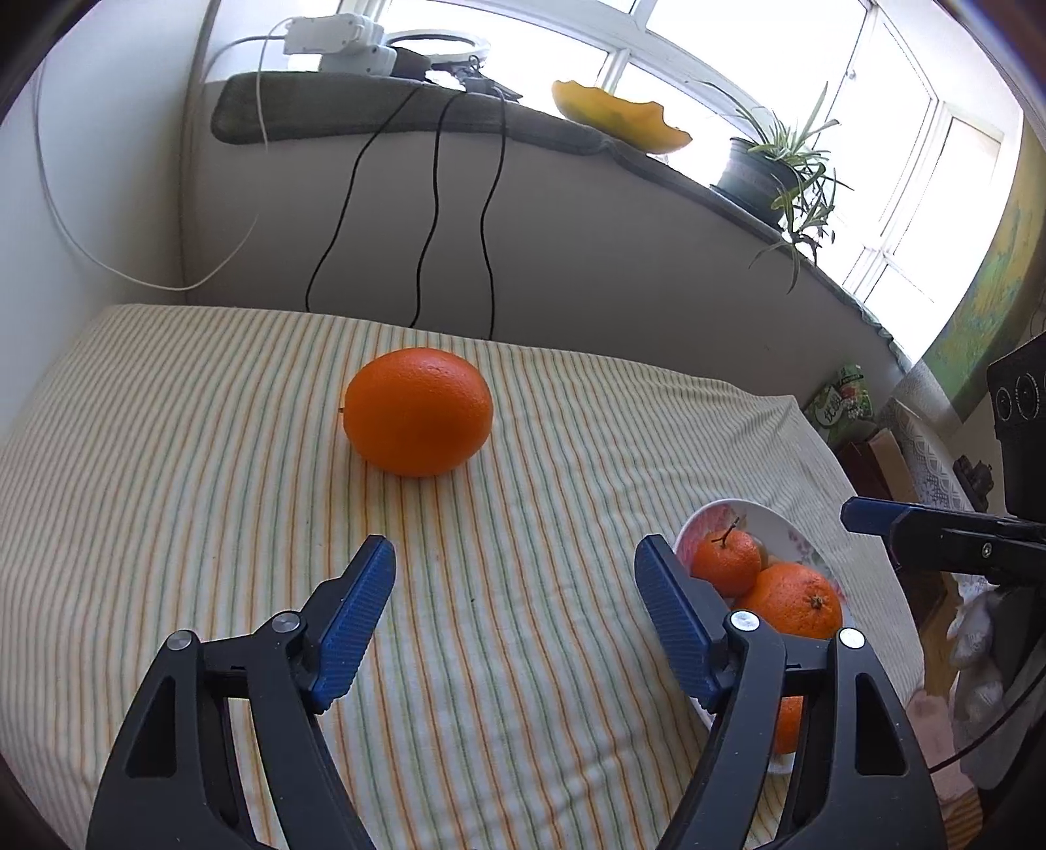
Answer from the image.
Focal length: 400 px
If the potted plant tows the large orange located at 419,408 behind it, which way is the pair heading in the image, left or right? -> Right.
After turning this image a quarter turn counterclockwise, is the potted plant above or below the large orange located at 419,408? -> Above.
Someone ordered these by distance from the lens, farthest first: the potted plant, then the large orange located at 419,408. Is that correct or wrong? -> Correct.
